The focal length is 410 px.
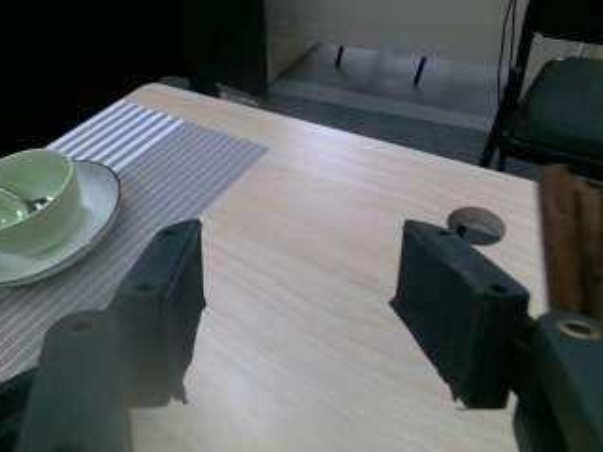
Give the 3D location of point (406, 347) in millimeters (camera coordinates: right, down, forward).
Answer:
(77, 90, 313)

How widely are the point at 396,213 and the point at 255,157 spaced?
18.4 centimetres

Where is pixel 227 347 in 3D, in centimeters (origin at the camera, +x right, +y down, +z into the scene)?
(-6.0, 9.7, 32.2)

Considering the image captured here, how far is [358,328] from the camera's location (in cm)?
32.6

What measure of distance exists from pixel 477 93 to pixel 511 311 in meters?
1.892

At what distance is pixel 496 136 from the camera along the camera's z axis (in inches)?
36.47

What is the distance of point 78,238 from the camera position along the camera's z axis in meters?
0.407

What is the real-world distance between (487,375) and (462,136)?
162.6 cm

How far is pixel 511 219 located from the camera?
1.289 feet

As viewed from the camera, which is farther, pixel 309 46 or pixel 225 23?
pixel 309 46

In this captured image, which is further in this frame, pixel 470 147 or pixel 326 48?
pixel 326 48

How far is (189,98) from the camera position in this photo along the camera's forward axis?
2.000ft

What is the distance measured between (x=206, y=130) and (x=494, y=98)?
1.508 metres

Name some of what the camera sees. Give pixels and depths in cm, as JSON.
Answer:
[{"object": "brown sticks", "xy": [598, 221], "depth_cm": 13.3}]

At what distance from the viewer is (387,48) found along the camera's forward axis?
1.576m

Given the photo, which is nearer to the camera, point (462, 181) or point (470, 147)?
point (462, 181)

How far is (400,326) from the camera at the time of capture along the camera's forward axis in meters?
0.325

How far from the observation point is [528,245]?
0.371 metres
